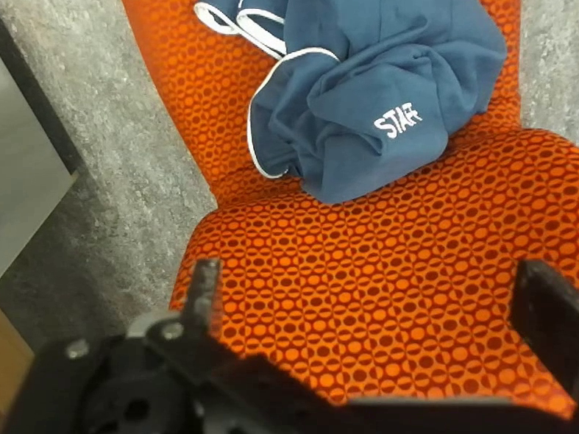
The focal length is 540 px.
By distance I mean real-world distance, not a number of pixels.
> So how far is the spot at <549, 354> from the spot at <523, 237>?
The distance from the spot at <549, 354> to the spot at <523, 237> is 1.4 ft.
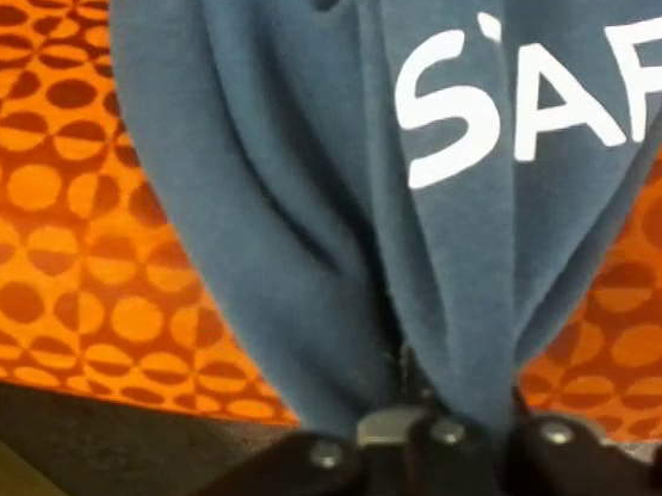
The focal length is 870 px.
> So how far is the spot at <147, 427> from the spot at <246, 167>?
The distance from the spot at <147, 427> to the spot at <246, 167> is 4.5 ft.
